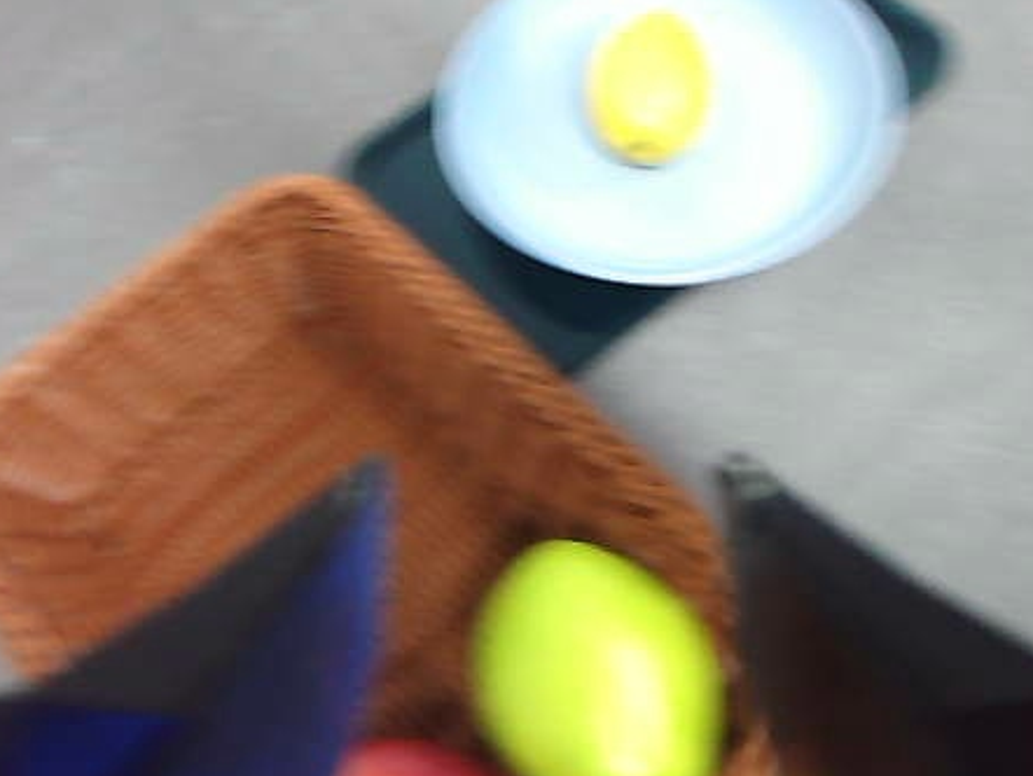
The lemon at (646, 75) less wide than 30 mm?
no

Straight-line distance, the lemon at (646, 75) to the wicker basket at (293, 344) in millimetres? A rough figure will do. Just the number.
194

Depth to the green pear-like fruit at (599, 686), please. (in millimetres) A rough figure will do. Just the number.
308

